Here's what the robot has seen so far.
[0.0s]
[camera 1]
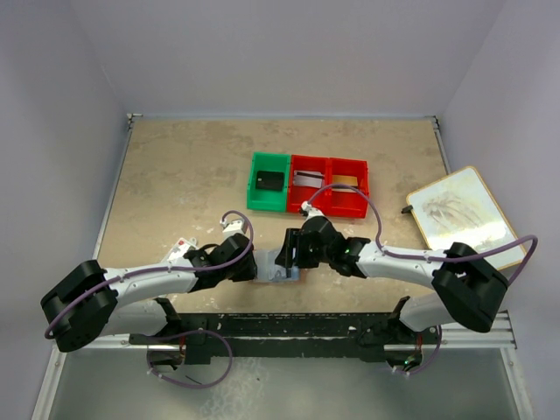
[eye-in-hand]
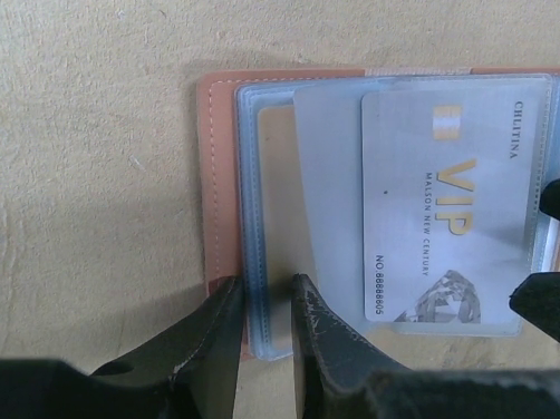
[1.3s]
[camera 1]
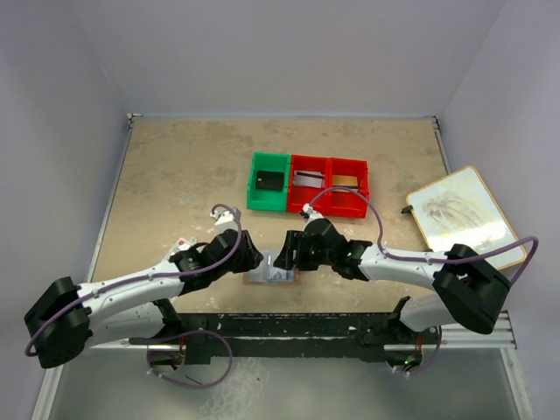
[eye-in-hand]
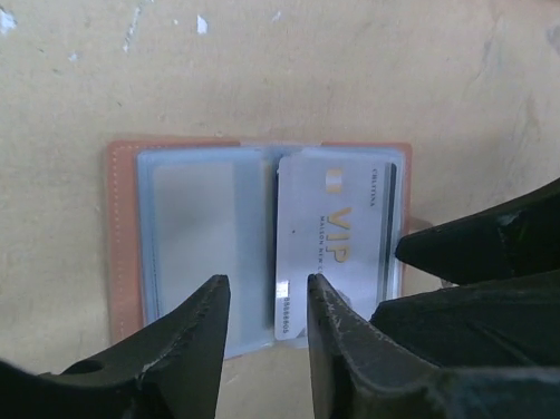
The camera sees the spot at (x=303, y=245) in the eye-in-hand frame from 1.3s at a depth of 21.0 centimeters.
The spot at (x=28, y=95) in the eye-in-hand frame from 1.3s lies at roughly 15.8 centimeters from the camera.
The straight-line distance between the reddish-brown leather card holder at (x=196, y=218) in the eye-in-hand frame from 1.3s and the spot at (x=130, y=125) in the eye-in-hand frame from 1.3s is 4.8 centimeters.
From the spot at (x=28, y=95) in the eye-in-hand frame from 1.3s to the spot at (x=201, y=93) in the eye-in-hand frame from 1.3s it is 6.5 centimeters.
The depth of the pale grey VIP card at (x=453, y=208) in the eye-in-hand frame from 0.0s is 15.3 centimeters.
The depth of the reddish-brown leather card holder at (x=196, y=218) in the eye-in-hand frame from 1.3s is 19.5 centimeters.
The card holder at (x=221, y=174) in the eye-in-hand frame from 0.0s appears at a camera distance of 13.7 centimeters.
